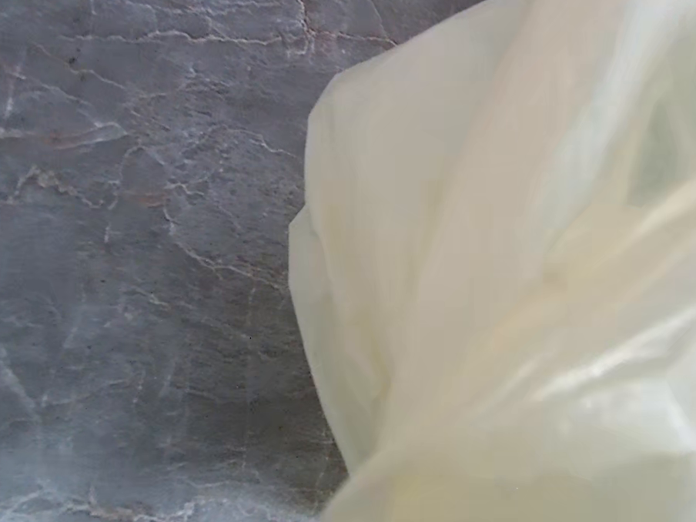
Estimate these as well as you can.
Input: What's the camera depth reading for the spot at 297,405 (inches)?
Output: 5.9 in.
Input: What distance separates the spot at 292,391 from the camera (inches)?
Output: 5.9 in.
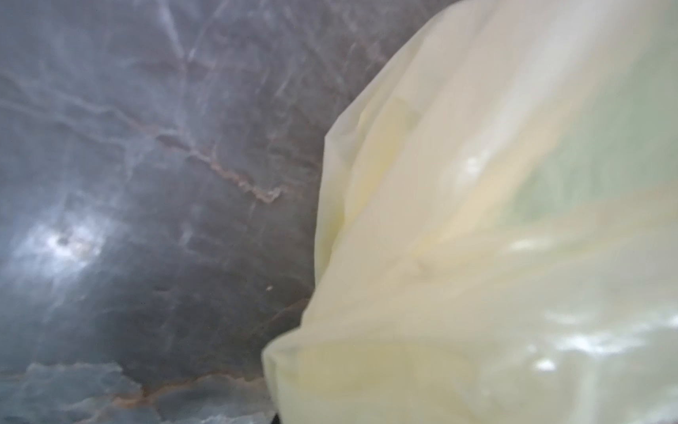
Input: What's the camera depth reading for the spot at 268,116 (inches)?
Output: 3.0 in.
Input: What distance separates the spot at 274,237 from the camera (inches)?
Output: 3.4 in.
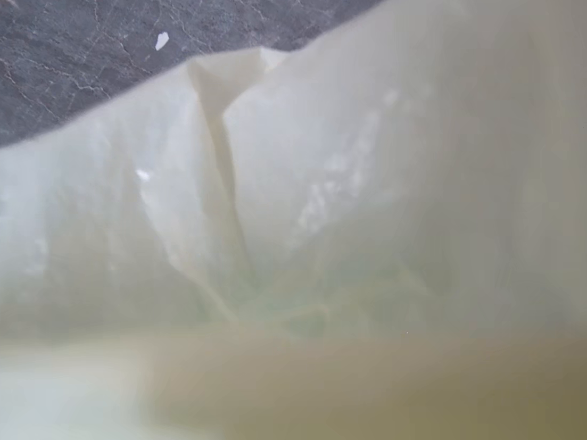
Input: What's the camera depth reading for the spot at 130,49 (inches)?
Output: 7.5 in.
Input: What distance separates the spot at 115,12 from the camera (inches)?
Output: 7.8 in.
